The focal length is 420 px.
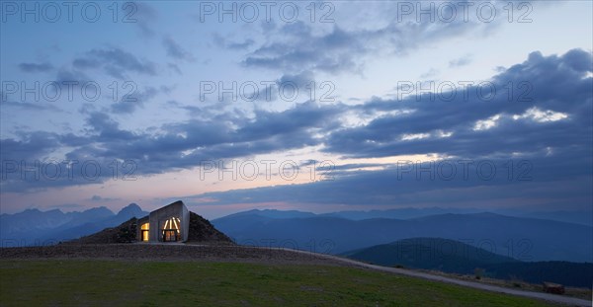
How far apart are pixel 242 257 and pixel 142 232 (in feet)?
81.1

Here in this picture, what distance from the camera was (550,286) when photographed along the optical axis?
3159 cm

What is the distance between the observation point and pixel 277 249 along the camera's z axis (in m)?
45.4

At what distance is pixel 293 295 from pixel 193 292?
509cm

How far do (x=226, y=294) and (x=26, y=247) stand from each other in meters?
26.1

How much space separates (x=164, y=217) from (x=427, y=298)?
37717 mm

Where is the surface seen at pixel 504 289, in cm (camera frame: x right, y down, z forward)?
(1577, 1034, 3162)

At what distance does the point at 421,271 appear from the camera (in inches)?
1512

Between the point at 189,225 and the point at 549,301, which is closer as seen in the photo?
the point at 549,301

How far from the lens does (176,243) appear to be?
1874 inches

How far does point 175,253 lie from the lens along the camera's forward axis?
34.5m

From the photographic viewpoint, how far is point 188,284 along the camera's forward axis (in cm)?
2178

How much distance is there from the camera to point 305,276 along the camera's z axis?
27312 millimetres

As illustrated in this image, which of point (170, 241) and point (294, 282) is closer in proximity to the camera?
point (294, 282)

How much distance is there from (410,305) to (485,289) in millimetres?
11196

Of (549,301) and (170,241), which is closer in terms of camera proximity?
(549,301)

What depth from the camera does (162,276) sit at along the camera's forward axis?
76.6 feet

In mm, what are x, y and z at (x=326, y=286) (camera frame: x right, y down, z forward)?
(1783, 7892, 24672)

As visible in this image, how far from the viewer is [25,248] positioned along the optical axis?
3541 centimetres

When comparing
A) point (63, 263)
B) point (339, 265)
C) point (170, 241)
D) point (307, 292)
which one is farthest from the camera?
point (170, 241)

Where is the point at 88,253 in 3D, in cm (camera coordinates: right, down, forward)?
(-1641, 788, 3291)

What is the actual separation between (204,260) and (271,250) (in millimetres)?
11811

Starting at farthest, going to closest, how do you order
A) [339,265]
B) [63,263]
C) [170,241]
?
1. [170,241]
2. [339,265]
3. [63,263]
